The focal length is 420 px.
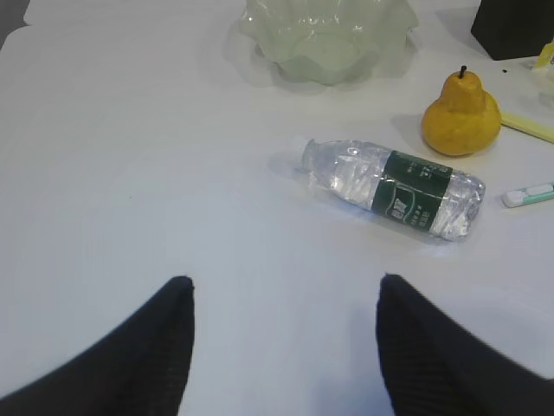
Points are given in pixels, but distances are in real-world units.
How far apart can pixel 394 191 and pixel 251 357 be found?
181 mm

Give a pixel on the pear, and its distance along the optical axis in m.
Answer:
(460, 120), 0.419 m

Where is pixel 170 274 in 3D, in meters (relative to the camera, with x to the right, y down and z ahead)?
(-0.095, 0.072, 0.381)

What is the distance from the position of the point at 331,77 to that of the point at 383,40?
0.10 metres

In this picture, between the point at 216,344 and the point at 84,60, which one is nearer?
the point at 216,344

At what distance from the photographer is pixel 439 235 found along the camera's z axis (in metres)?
0.38

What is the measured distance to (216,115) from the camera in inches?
20.06

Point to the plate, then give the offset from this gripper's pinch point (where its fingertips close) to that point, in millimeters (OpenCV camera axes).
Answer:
(329, 40), offset (70, -246, 475)

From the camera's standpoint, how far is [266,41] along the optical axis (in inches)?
21.84

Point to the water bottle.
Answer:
(395,187)

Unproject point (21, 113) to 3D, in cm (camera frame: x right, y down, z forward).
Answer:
(-30.8, -9.6, 51.7)

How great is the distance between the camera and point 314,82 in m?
0.54

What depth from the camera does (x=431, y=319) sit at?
0.09 meters

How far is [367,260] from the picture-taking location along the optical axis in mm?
384

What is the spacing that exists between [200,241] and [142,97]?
9.08 inches

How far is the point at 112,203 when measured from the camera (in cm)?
43.1

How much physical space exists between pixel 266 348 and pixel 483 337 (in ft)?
0.56

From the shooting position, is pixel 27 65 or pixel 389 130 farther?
pixel 27 65

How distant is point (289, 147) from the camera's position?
0.47 meters

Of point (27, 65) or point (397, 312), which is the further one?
point (27, 65)
